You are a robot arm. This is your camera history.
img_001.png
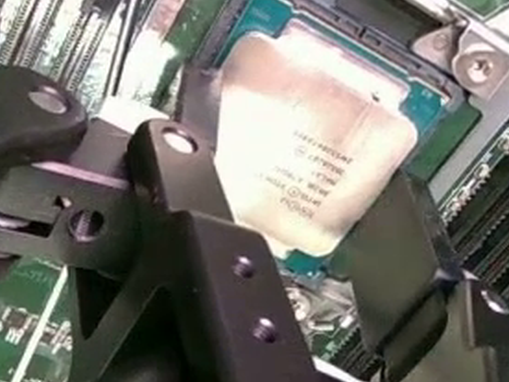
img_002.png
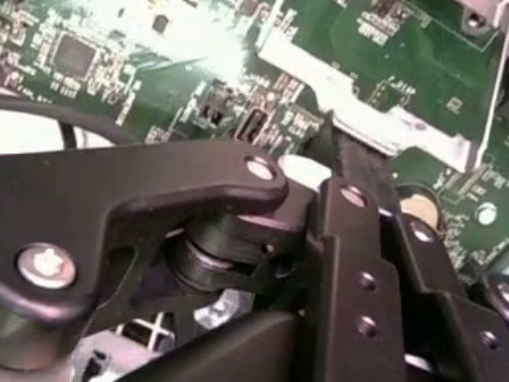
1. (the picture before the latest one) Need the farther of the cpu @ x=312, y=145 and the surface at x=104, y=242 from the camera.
cpu @ x=312, y=145
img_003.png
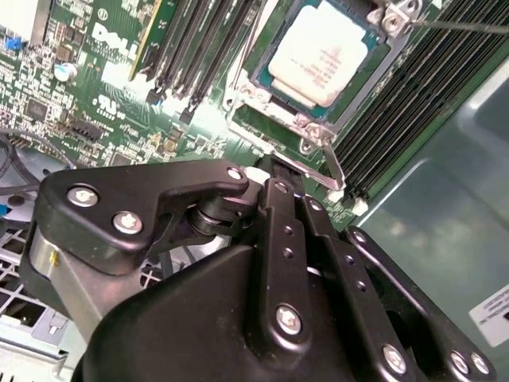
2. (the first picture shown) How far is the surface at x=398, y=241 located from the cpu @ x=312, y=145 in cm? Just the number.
2.7
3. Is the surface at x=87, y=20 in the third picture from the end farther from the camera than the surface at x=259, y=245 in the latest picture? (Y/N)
Y.
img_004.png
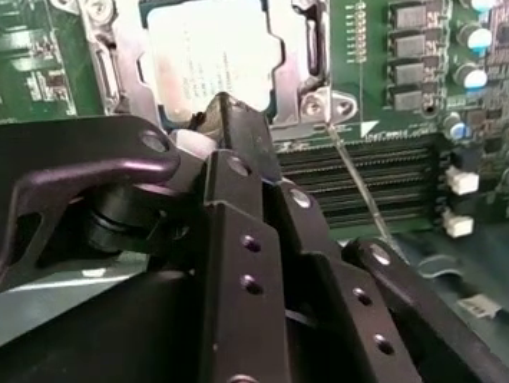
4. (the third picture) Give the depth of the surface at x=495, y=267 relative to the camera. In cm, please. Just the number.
13.2
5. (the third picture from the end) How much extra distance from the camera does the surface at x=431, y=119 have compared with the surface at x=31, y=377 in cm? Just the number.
13.0
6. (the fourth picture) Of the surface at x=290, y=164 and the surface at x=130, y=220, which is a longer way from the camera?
surface at x=290, y=164
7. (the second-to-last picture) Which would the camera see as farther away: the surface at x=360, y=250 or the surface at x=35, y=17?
surface at x=35, y=17
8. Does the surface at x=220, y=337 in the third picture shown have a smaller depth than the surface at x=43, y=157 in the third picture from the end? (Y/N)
Y.
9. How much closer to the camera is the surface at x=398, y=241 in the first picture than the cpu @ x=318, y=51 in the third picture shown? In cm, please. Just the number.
2.3
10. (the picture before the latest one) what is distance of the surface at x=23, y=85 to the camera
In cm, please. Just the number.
18.9
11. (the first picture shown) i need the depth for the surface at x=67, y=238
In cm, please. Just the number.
10.8
